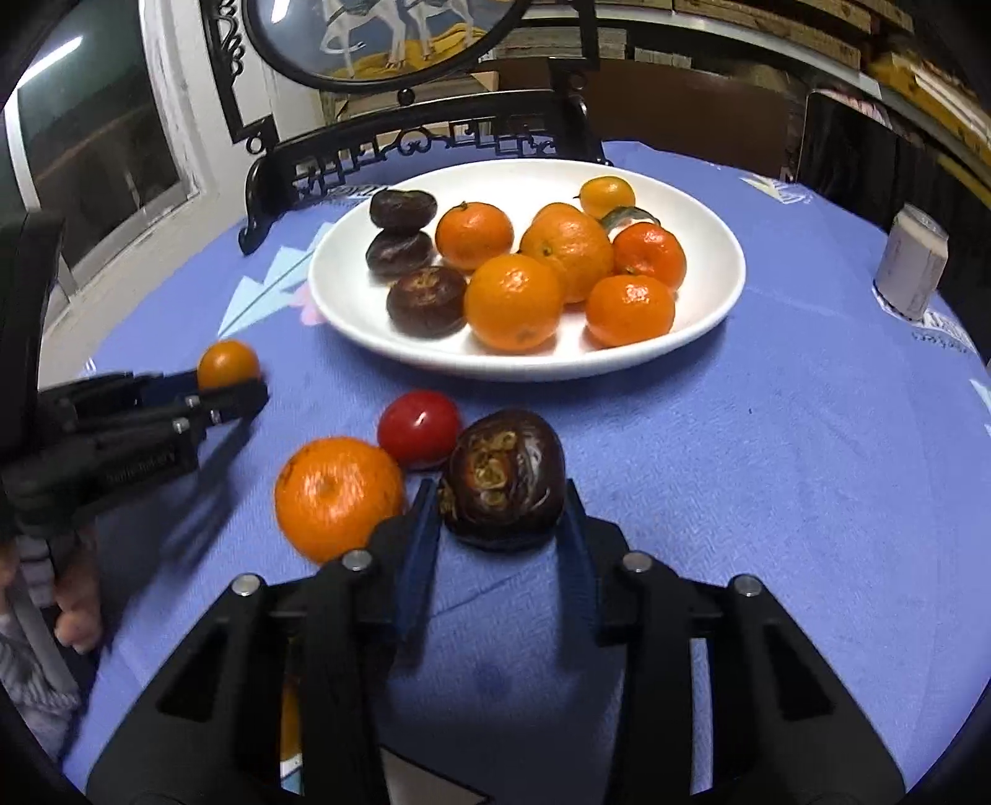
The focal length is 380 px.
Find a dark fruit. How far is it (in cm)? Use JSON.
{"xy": [503, 482], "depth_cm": 10.7}
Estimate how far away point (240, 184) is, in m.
0.925
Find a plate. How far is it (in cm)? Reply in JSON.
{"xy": [345, 291], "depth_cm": 19.6}
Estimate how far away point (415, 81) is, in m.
0.279
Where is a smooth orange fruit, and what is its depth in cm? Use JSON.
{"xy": [627, 308], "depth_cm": 13.7}
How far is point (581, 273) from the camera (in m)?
0.159
